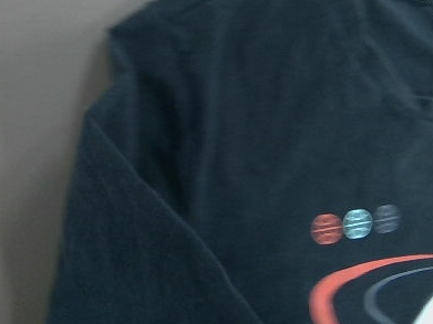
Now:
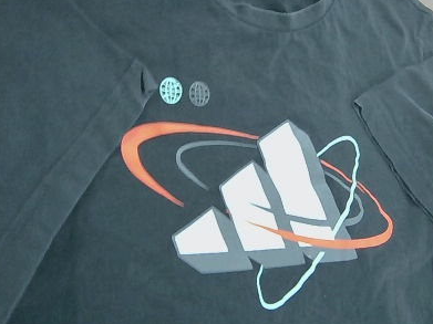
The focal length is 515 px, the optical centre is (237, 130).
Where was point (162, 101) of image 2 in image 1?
[348, 240]
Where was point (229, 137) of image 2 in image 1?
[419, 262]
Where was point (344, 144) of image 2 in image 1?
out of view
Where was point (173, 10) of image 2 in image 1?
[354, 126]
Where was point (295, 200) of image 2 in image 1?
out of view
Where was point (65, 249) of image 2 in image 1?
out of view
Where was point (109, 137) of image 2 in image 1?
[302, 299]
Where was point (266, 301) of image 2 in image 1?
out of view
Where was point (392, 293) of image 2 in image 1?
out of view
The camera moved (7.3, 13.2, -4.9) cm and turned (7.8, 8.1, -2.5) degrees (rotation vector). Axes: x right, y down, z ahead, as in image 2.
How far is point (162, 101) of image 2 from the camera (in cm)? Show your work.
Same point in image 1: (348, 240)
Lens distortion: small
With the camera's turn undone = (348, 240) rotated by (-7.8, -8.1, 2.5) degrees = (270, 316)
Disparity in y = 316 - 101 = 215 px
Pixels from centre = 316 - 130 = 186 px
Depth = (focal length * move down - pixels from centre * move ahead) / disparity = (515 * 13.2 - 186 * (-4.9)) / 215 = (6798 - (-911.4)) / 215 = 7709.4 / 215 = 35.9 cm
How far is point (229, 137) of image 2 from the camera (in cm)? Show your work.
Same point in image 1: (419, 262)
Lens distortion: small
With the camera's turn undone = (419, 262) rotated by (-7.8, -8.1, 2.5) degrees = (339, 340)
Disparity in y = 340 - 137 = 203 px
Pixels from centre = 340 - 130 = 210 px
Depth = (focal length * move down - pixels from centre * move ahead) / disparity = (515 * 13.2 - 210 * (-4.9)) / 203 = (6798 - (-1029)) / 203 = 7827 / 203 = 38.6 cm
